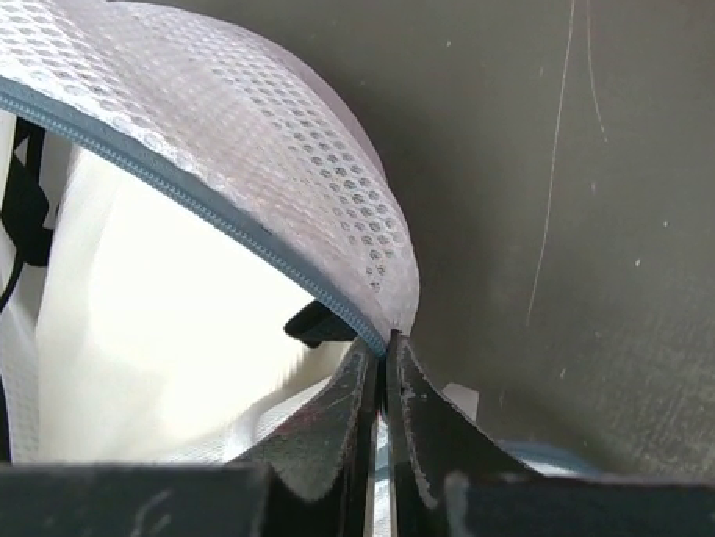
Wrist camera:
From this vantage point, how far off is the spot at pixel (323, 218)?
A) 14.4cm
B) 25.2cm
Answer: A
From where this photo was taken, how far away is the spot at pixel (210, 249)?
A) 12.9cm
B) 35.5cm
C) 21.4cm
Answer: C
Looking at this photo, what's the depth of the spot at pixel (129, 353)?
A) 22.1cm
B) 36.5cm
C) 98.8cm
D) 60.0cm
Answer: A
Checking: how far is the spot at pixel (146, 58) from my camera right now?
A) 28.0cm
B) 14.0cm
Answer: B
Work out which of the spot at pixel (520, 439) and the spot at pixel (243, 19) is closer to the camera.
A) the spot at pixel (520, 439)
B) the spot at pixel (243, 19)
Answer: A
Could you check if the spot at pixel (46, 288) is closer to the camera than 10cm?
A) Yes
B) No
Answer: B
